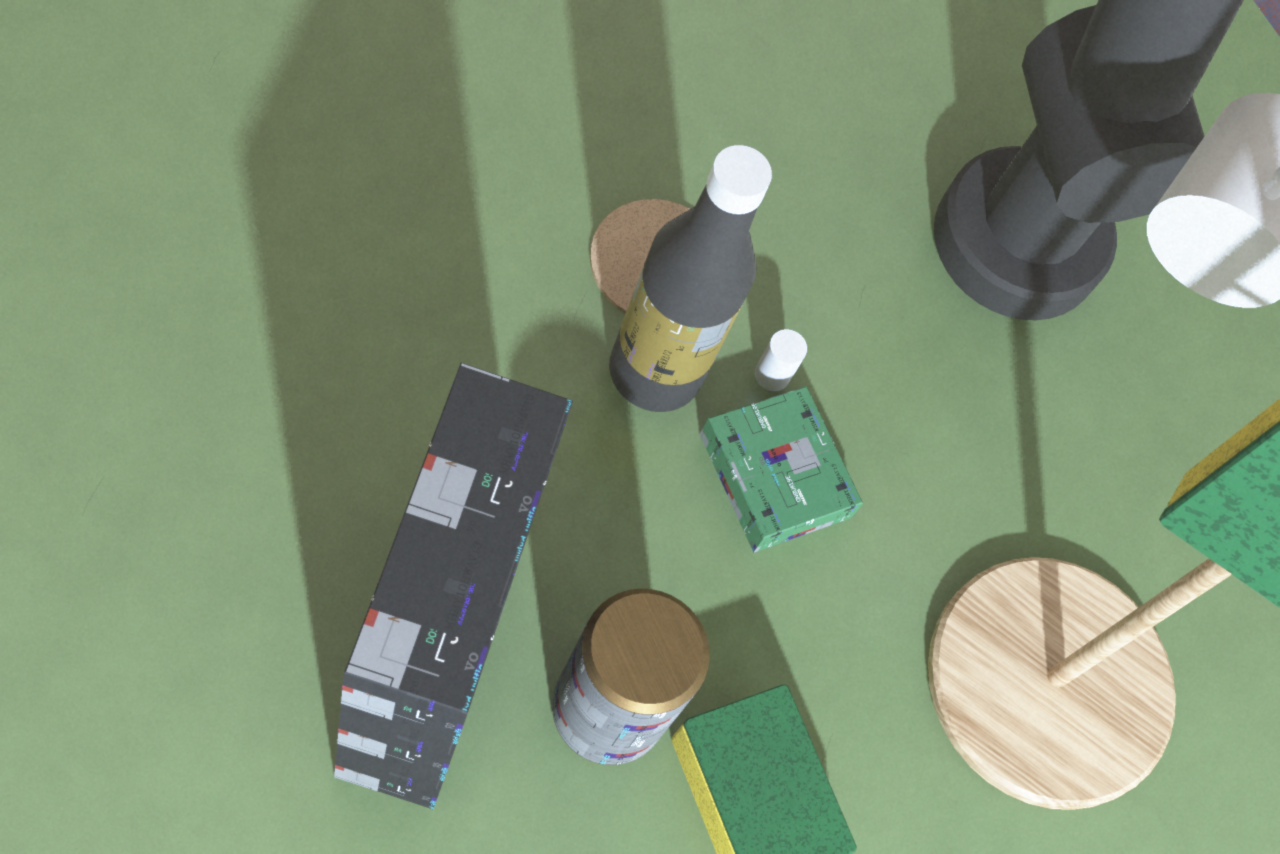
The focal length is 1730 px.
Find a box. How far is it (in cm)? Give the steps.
Location: (780, 468)
Endpoints: (751, 404), (809, 531)
Apparent size = sqrt((809 - 751)**2 + (531 - 404)**2) = 140 px
True size ~ 8.5 cm
Distance from the camera = focal length * true size / apparent size = 1730 * 8.5 / 140 = 105.0 cm
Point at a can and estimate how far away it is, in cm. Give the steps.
Location: (629, 676)
Endpoints: (574, 649), (684, 705)
Apparent size = sqrt((684 - 574)**2 + (705 - 649)**2) = 123 px
True size ~ 6.2 cm
Distance from the camera = focal length * true size / apparent size = 1730 * 6.2 / 123 = 87.2 cm
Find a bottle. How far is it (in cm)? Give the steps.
Location: (691, 288)
Endpoints: (648, 255), (743, 300)
Apparent size = sqrt((743 - 648)**2 + (300 - 255)**2) = 105 px
True size ~ 5.8 cm
Distance from the camera = focal length * true size / apparent size = 1730 * 5.8 / 105 = 95.6 cm
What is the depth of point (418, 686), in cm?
75.6
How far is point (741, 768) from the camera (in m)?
0.942
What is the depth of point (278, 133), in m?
1.096
